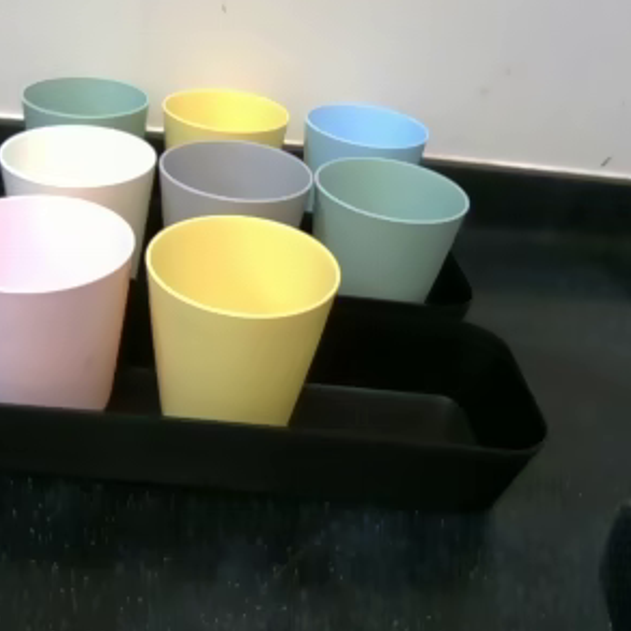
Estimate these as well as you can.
Which image half, left or right, should the arm drop a lid in so it is on the other side from the part of the black tray located at [421, 408]? Format: JSON
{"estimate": "left"}

When the black tray located at [421, 408] is dragged toward the photo's centre, which side of it trails, right or left? Format: JSON
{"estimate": "right"}

Sweeping the yellow cup located at [240, 270] away from the pink cup located at [29, 250] means moving it which way in the image, right or left? Format: JSON
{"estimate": "right"}

Would turning the camera to the right make the pink cup located at [29, 250] drift toward the edge of the frame? Format: JSON
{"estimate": "yes"}

